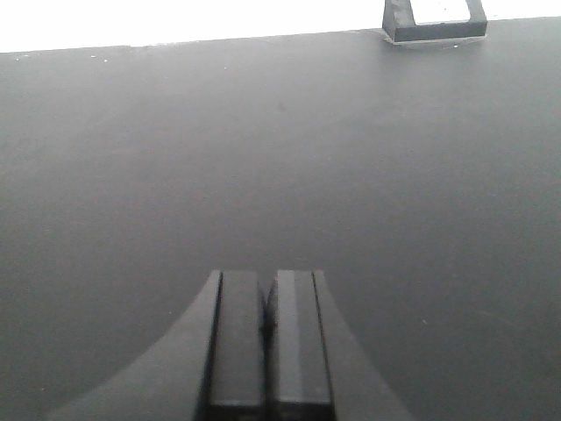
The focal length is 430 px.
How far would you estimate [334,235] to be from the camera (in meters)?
0.34

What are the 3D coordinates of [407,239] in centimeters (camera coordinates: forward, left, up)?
(32.7, -10.3, -3.6)

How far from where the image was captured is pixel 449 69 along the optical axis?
61.6 centimetres

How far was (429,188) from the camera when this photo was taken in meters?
0.38

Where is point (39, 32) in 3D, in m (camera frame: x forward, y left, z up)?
(0.794, 0.421, 0.289)

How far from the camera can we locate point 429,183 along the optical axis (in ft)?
1.27

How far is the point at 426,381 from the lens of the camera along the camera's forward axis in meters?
0.23

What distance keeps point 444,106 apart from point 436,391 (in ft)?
1.23

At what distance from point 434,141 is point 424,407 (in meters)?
0.29

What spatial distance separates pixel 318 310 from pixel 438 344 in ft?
0.61

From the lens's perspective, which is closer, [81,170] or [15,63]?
[81,170]

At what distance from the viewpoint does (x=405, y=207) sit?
361 mm

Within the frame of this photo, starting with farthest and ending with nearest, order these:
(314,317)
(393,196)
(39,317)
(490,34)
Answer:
1. (490,34)
2. (393,196)
3. (39,317)
4. (314,317)

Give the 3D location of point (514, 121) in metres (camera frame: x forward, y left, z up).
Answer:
(0.474, -0.265, 0.076)

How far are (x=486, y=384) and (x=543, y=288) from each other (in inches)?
3.39

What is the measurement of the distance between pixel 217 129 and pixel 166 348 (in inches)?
17.44

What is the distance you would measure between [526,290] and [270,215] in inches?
7.48

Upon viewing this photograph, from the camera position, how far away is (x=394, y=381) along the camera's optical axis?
9.15 inches

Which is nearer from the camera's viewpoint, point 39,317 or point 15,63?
point 39,317

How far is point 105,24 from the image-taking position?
799 millimetres

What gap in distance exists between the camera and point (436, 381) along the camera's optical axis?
0.23m

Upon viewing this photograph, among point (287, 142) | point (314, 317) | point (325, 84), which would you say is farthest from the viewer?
point (325, 84)

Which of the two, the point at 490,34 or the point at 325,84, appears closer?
the point at 325,84
